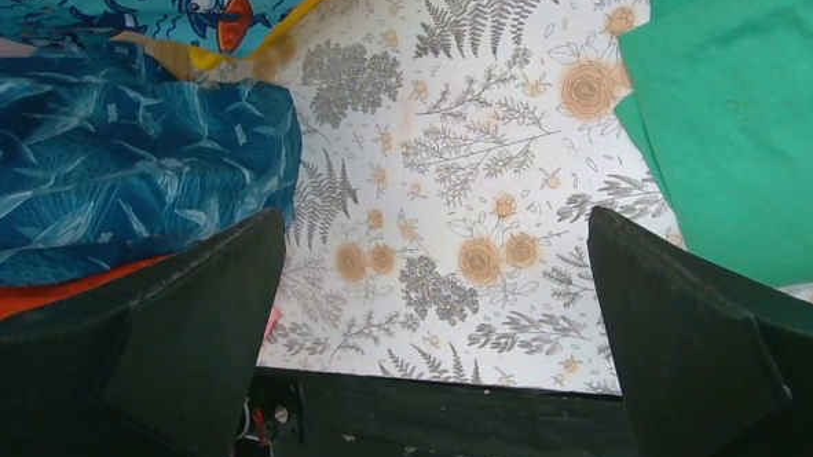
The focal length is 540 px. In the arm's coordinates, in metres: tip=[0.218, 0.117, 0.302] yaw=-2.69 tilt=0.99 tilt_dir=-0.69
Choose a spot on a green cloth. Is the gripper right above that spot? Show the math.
Green cloth: at (750, 114)
Where the gripper would land: (650, 174)
Offset right in the picture ≈ 0.063 m
Offset up in the picture ≈ 0.041 m
Picture right, in the arm's axes = (cos(yaw), sin(yaw)) = (cos(-2.69), sin(-2.69)) = (-0.900, -0.436)
Picture up, in the arm's axes = (-sin(yaw), cos(yaw)) = (0.436, -0.900)
Move = offset right × picture right + offset up × picture up = 0.063 × (-0.900, -0.436) + 0.041 × (0.436, -0.900) = (-0.039, -0.064) m
Goal = tip + move = (0.218, 0.117) + (-0.039, -0.064) = (0.179, 0.053) m
Distance to move = √((-0.039)² + (-0.064)²) = 0.075 m
Lined up (within 0.02 m)? 0.075 ≥ 0.02, so no
